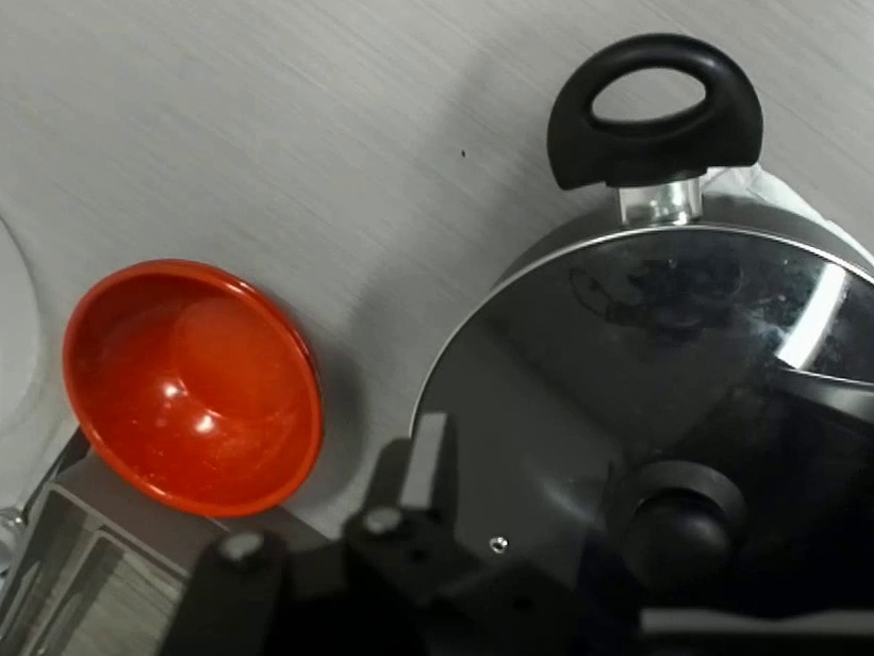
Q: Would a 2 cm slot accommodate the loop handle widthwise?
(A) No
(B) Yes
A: A
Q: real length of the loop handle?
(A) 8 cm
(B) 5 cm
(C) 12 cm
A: A
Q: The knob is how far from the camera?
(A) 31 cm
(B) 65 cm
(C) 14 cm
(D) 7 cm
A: A
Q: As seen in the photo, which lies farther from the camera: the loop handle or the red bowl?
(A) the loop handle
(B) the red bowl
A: B
